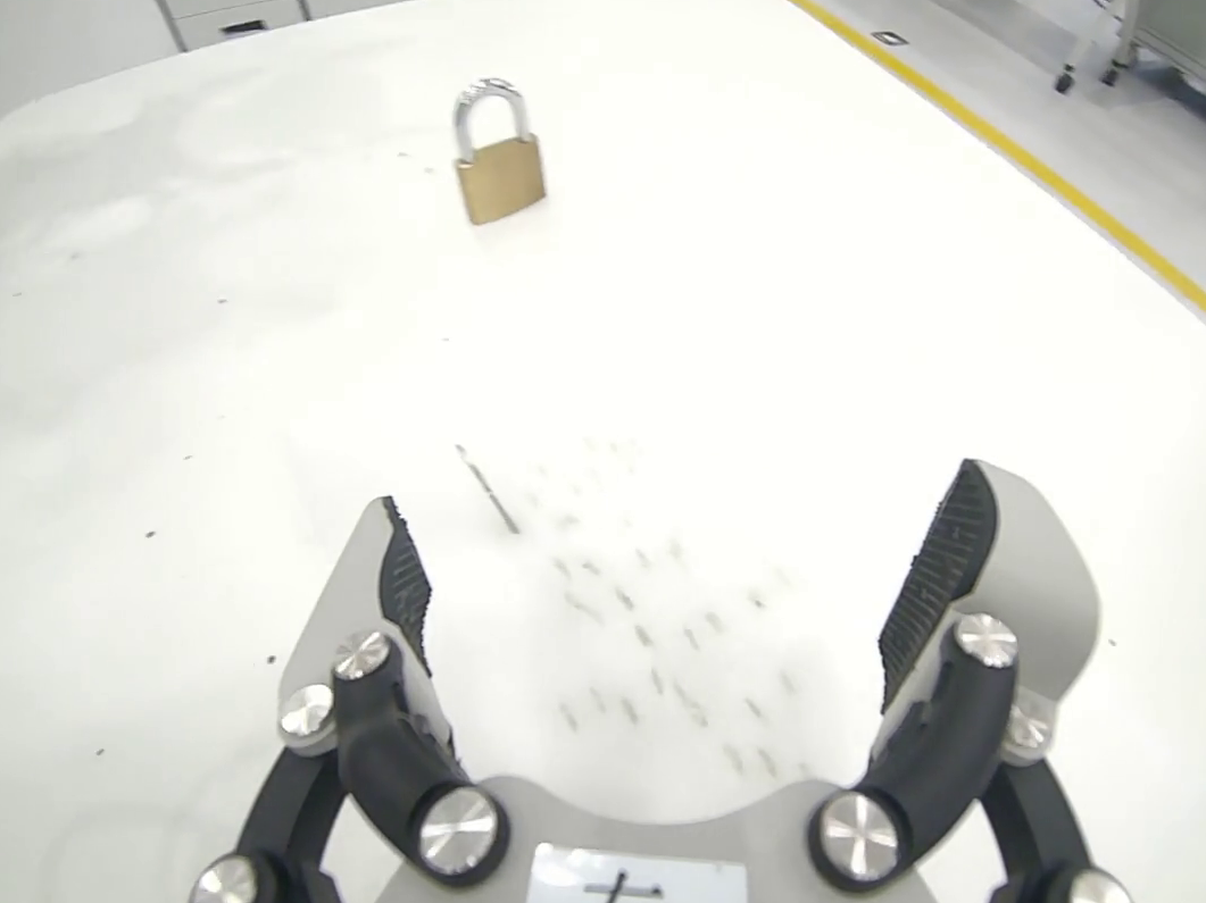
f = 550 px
Question: Estimate depth: the silver shackle. (Unit: millimeters) No need to be exact. Reply in plain English.
Answer: Along the camera's viewing axis, the silver shackle is 247 millimetres out.

Question: how wide is the brass padlock, more than 95 millimetres? True or false?
Answer: False

Question: How far does the camera sit from the brass padlock (millimeters)? No need to be exact. Reply in plain English.
Answer: The brass padlock sits 274 millimetres from the camera.

